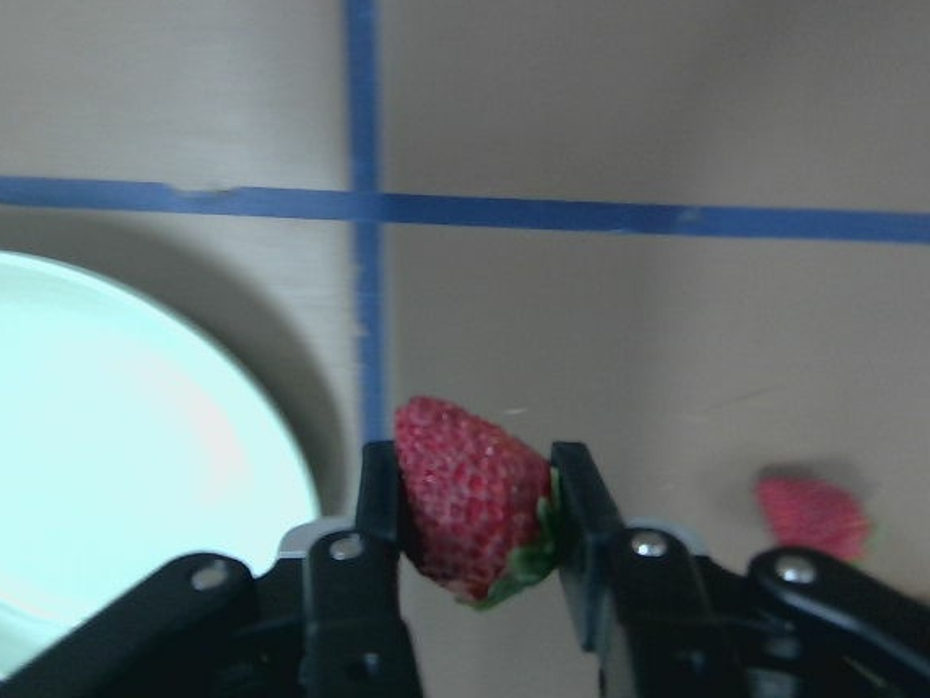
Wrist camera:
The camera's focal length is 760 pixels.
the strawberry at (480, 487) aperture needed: 0.027 m
